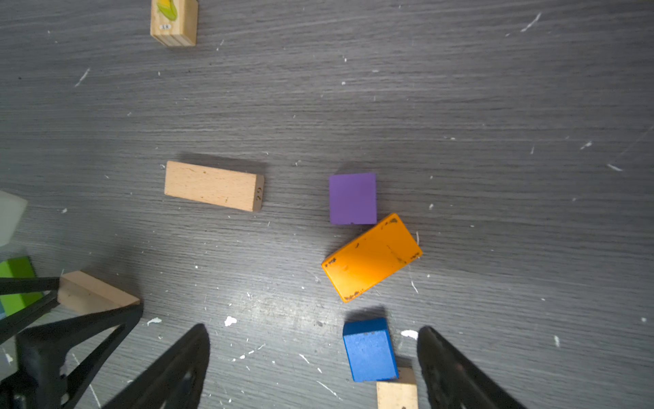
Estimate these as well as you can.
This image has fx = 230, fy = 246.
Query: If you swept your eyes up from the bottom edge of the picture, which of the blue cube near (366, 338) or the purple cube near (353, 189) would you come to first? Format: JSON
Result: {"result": "the blue cube"}
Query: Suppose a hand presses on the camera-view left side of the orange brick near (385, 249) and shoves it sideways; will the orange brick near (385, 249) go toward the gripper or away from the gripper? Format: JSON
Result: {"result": "away from the gripper"}
